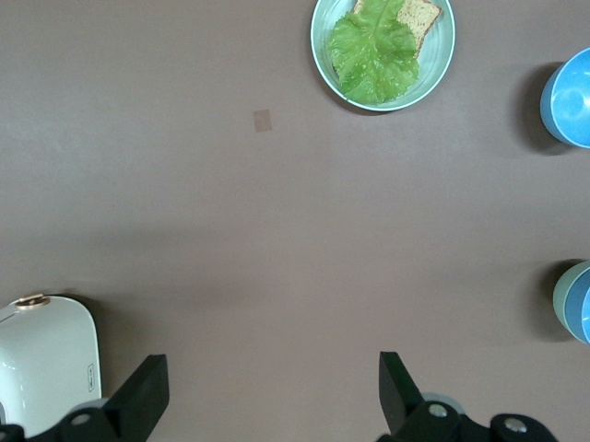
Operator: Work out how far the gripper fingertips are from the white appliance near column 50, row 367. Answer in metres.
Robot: 0.425
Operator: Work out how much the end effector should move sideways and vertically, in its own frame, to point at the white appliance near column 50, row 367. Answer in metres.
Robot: left 0.300, down 0.141
